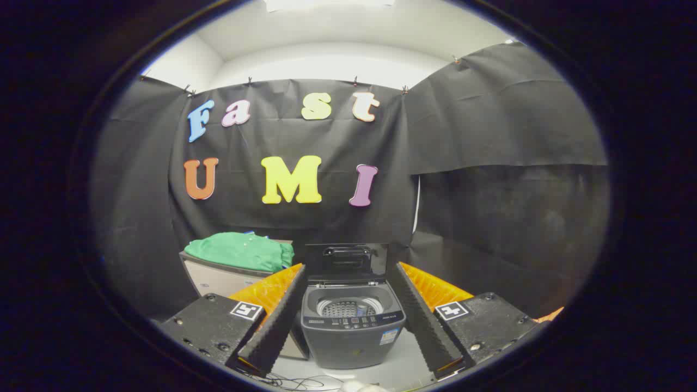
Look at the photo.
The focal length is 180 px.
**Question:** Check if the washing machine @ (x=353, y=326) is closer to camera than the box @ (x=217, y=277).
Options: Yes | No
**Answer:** No

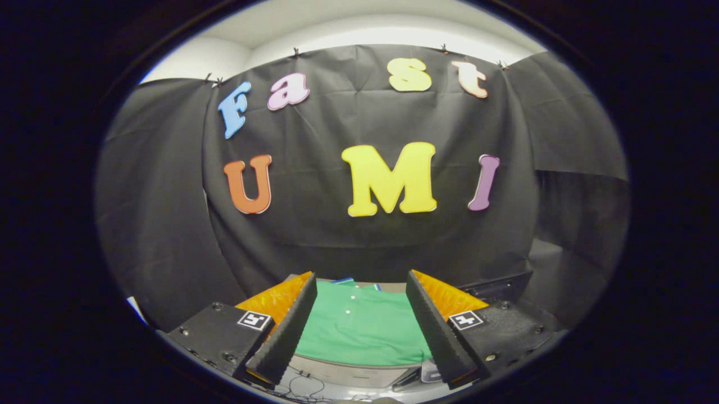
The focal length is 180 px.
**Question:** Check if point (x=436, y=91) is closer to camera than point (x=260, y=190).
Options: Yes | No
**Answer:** Yes

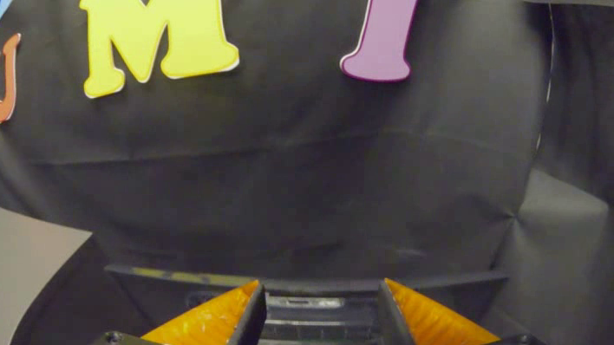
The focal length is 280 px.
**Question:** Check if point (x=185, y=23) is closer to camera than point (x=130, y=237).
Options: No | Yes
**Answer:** Yes

